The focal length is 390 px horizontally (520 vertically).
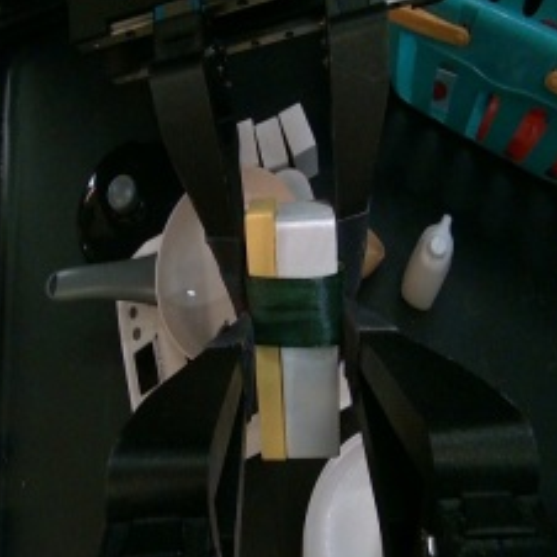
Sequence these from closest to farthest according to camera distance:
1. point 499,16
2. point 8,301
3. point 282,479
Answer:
point 499,16 < point 282,479 < point 8,301

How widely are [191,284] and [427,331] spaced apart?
0.782 ft

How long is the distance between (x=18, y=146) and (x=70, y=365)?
0.874ft

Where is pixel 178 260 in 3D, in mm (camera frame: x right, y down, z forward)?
(-106, -15, 412)

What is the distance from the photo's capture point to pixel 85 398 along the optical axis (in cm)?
42.2

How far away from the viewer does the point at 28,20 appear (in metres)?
0.570

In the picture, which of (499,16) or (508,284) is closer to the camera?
(499,16)

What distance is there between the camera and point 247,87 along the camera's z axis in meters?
0.479

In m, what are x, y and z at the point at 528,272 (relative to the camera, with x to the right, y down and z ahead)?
(0.237, -0.004, 0.364)

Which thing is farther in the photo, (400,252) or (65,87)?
(65,87)

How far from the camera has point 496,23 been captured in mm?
274

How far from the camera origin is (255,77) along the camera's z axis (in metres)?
0.481

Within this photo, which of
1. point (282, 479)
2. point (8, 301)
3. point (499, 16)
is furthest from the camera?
point (8, 301)

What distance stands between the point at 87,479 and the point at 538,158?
19.70 inches

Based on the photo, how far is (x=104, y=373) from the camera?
42.6cm

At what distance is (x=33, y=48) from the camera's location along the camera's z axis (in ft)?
1.931

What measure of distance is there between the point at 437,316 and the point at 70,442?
1.278ft

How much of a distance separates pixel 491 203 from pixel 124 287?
382 millimetres

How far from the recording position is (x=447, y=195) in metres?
0.396

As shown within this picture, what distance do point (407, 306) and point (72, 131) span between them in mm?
470

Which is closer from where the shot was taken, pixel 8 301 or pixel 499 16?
pixel 499 16

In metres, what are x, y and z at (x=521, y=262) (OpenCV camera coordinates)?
(0.232, -0.011, 0.367)

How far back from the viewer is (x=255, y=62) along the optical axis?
0.487 metres
